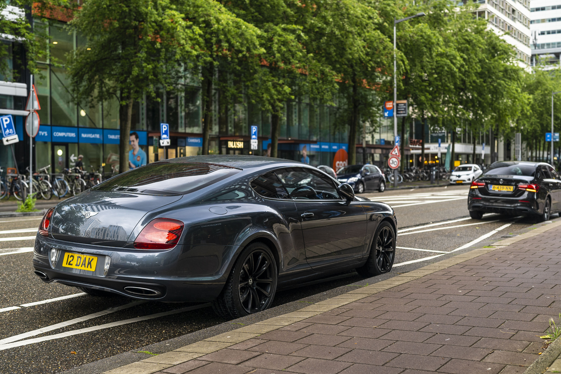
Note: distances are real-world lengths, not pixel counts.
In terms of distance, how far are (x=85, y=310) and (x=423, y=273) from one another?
357 centimetres

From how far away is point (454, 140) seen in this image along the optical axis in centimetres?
5231

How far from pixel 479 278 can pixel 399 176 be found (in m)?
35.8

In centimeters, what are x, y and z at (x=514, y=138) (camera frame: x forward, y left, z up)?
(7735, -2710, 565)

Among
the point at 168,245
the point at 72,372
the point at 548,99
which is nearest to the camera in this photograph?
the point at 72,372

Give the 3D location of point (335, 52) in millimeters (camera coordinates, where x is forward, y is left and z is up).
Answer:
(31157, -2549, 6252)

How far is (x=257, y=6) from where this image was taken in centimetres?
2852

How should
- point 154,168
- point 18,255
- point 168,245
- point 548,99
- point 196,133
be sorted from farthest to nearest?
point 548,99 > point 196,133 > point 18,255 > point 154,168 > point 168,245

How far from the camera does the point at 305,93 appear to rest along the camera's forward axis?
3188 cm

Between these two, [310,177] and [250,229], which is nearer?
[250,229]

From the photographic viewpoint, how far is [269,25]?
27.7m

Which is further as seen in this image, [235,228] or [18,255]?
[18,255]

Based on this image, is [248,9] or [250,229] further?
[248,9]

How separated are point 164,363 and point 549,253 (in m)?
6.64

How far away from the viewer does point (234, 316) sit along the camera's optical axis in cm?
560

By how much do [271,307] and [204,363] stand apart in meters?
2.25

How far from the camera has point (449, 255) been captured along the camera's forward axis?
989 cm

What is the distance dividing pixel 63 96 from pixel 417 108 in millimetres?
20961

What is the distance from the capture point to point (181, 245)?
5.16 m

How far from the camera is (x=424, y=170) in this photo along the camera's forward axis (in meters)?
48.8

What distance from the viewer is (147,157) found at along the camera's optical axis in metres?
36.2

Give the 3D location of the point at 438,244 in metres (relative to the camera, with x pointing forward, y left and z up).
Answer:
(11.27, -2.67, -0.97)

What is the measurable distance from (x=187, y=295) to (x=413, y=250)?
19.3 ft
